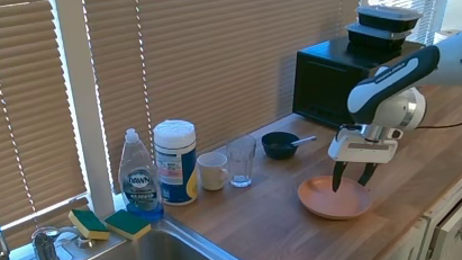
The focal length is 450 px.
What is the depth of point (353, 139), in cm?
113.7
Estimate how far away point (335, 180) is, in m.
1.208
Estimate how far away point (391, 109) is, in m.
0.997
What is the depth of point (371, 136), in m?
1.130
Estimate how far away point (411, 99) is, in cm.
100.6
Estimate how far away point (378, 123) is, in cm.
102.0
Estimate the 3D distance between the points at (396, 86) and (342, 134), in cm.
24.0
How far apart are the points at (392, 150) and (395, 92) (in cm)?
31.7
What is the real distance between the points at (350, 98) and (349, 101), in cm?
0.8
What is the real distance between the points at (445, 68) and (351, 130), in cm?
32.9
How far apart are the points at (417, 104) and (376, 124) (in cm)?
9.8
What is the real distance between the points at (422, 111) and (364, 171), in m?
0.268
